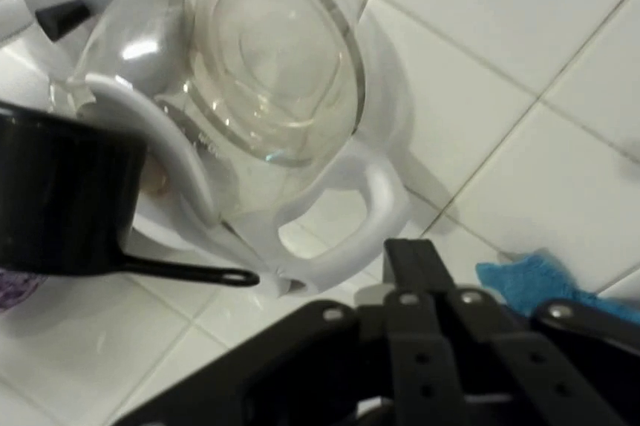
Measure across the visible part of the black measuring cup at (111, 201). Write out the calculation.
True size: about 6.1 cm
Edge pixels: (93, 275), (128, 133)
Size in the image = sqrt((128 - 93)^2 + (275 - 133)^2) = 146 px
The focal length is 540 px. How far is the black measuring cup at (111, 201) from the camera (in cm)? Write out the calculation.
Depth = focal length * true size / size in the image = 540 * 6.1 / 146 = 22.6 cm
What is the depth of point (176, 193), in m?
0.270
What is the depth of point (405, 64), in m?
0.320
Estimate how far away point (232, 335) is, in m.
0.430
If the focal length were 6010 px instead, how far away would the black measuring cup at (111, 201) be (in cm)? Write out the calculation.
Depth = focal length * true size / size in the image = 6010 * 6.1 / 146 = 251.1 cm
